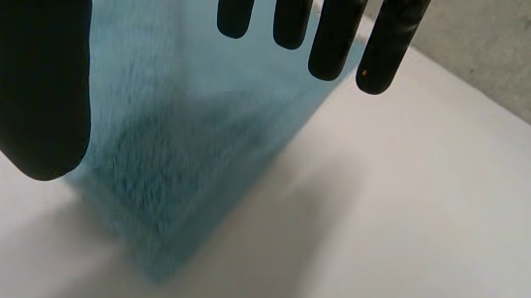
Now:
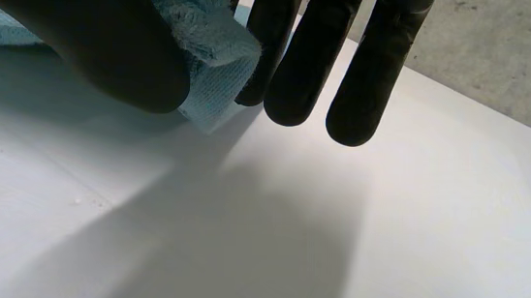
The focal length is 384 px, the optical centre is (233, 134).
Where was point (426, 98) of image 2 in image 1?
[476, 115]
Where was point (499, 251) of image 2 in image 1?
[524, 277]
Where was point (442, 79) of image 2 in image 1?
[496, 97]
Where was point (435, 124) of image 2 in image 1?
[481, 143]
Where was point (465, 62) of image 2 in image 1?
[524, 83]
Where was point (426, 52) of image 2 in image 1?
[485, 68]
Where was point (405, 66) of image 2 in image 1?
[460, 78]
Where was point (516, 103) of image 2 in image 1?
out of view
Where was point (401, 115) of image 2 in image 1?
[448, 130]
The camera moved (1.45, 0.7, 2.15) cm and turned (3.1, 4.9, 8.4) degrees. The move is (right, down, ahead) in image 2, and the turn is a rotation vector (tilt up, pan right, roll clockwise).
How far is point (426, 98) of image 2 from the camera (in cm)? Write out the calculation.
Same point in image 1: (476, 115)
Lens distortion: small
With the camera's turn undone = (476, 115) rotated by (-3.1, -4.9, -8.4) degrees = (428, 105)
Parallax in y = 105 − 98 = 7 px, too small to triangulate
Depth by eye ≈ 47.4 cm
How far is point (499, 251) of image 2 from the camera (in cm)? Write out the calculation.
Same point in image 1: (524, 277)
Lens distortion: small
With the camera's turn undone = (524, 277) rotated by (-3.1, -4.9, -8.4) degrees = (498, 251)
Parallax in x = 498 − 499 = -1 px, too small to triangulate
Depth by eye ≈ 22.7 cm
